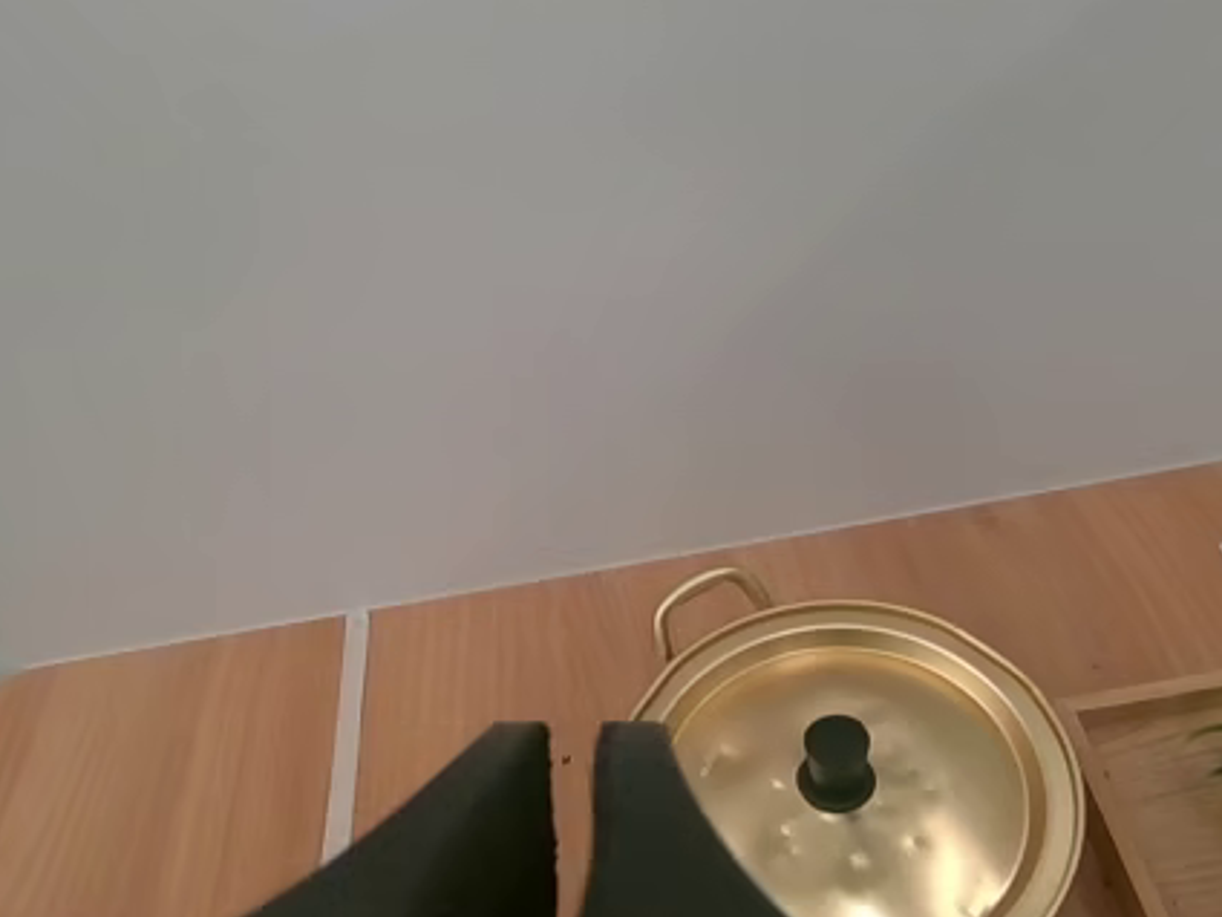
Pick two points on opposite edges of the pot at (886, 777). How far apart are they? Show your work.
Real size ≈ 18.3 cm
Edge pixels: (654, 629), (1062, 901)
Apparent size = √((1062 − 654)² + (901 − 629)²) = 490 px
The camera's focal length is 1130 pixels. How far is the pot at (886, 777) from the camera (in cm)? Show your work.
Depth = focal length × real size ÷ apparent size = 1130 × 18.3 ÷ 490 = 42.2 cm
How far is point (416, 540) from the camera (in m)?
0.572
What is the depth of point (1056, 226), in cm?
50.1
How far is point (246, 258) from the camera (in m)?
0.457
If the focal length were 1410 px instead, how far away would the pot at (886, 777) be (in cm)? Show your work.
Depth = focal length × real size ÷ apparent size = 1410 × 18.3 ÷ 490 = 52.7 cm
